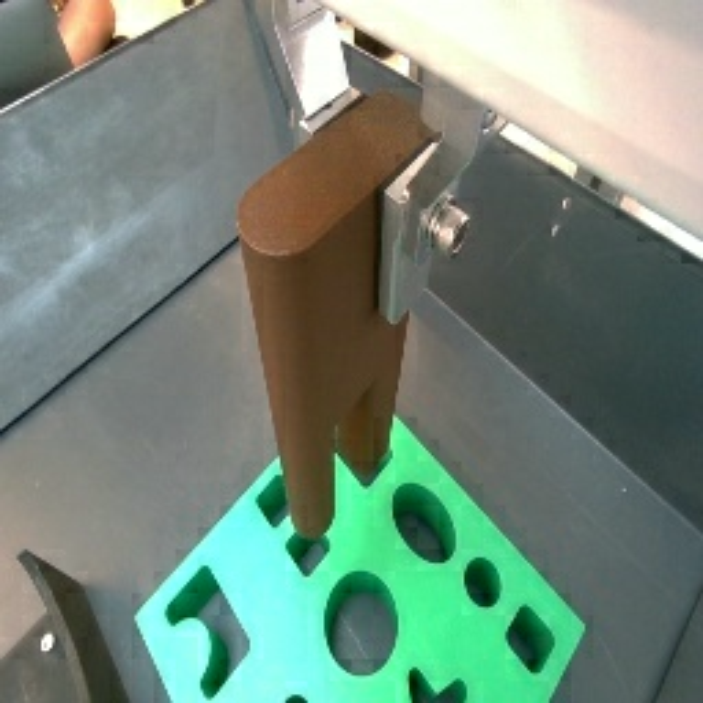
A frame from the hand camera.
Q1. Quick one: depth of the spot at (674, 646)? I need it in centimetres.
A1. 33.1 cm

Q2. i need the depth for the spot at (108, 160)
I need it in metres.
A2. 0.438 m

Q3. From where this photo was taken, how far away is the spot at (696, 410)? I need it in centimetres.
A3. 33.8 cm

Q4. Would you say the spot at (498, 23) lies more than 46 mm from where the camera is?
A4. yep

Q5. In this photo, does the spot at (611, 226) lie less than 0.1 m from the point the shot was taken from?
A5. nope

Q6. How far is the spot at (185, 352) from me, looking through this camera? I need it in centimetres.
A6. 48.3 cm

